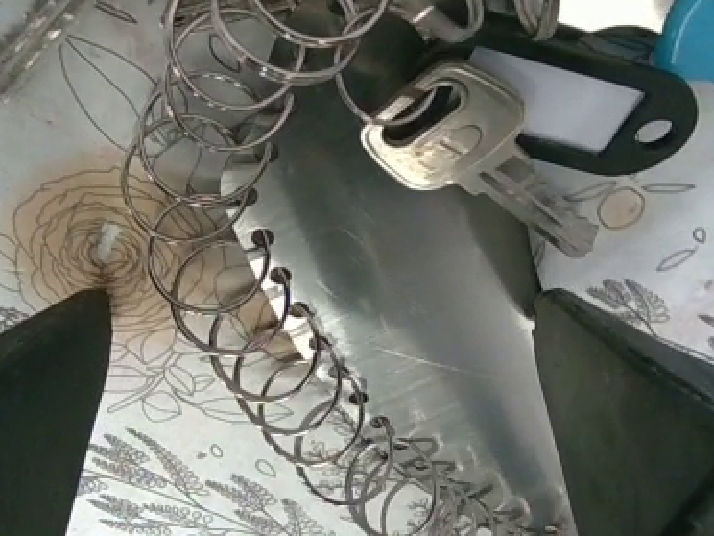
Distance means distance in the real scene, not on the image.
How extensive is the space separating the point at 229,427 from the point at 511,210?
0.082 m

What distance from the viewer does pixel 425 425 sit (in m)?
0.178

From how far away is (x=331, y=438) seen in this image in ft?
0.588

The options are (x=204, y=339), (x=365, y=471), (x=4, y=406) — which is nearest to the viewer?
(x=4, y=406)

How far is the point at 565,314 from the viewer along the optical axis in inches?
5.31

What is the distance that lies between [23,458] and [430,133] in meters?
0.082

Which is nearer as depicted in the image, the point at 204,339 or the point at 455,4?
the point at 455,4

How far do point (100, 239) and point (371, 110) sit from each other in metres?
0.057

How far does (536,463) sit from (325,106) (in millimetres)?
109

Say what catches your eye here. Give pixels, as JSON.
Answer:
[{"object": "wire coil", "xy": [206, 227]}]

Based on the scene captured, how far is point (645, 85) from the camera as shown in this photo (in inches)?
4.93

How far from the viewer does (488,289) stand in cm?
15.5

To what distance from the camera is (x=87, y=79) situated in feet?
0.399

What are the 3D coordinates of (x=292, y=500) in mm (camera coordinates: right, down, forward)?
(-16, 58, 192)

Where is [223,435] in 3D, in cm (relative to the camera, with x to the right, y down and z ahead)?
(-3.1, 3.8, 17.6)

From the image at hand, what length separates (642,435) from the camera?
103mm

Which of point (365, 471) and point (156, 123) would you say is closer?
point (156, 123)

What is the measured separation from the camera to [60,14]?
115mm
